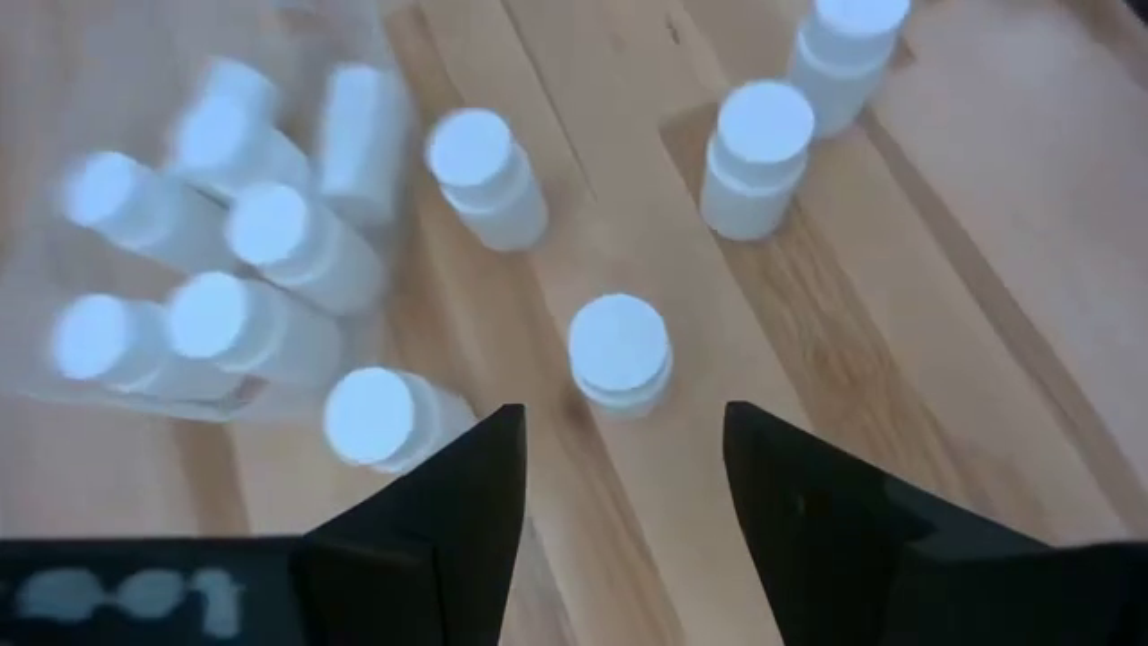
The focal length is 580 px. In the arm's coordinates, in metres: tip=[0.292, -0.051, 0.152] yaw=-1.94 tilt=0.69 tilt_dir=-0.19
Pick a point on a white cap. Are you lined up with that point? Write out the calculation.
White cap: at (763, 135)
Going straight down, the gripper lands at: (655, 487)
Error right in the picture ≈ 0.048 m
Error up in the picture ≈ 0.122 m
Picture right, in the arm's axes = (cos(yaw), sin(yaw)) = (cos(-1.94), sin(-1.94)) = (-0.361, -0.933)
Picture up, in the arm's axes = (-sin(yaw), cos(yaw)) = (0.933, -0.361)
Move = error right · picture right + error up · picture up = 0.048 · (-0.361, -0.933) + 0.122 · (0.933, -0.361) = (0.096, -0.089) m
Goal = tip + move = (0.292, -0.051) + (0.096, -0.089) = (0.388, -0.140) m
Distance to move = √(0.096² + (-0.089)²) = 0.131 m
Lined up (within 0.02 m)? 0.131 ≥ 0.02, so no
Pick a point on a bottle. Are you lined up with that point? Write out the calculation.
Bottle: at (476, 155)
Going straight down, the gripper lands at: (655, 487)
Error right in the picture ≈ -0.063 m
Error up in the picture ≈ 0.124 m
Picture right, in the arm's axes = (cos(yaw), sin(yaw)) = (cos(-1.94), sin(-1.94)) = (-0.361, -0.933)
Picture up, in the arm's axes = (-sin(yaw), cos(yaw)) = (0.933, -0.361)
Move = error right · picture right + error up · picture up = -0.063 · (-0.361, -0.933) + 0.124 · (0.933, -0.361) = (0.138, 0.014) m
Goal = tip + move = (0.292, -0.051) + (0.138, 0.014) = (0.430, -0.037) m
Distance to move = √(0.138² + 0.014²) = 0.139 m
Lined up (within 0.02 m)? 0.139 ≥ 0.02, so no
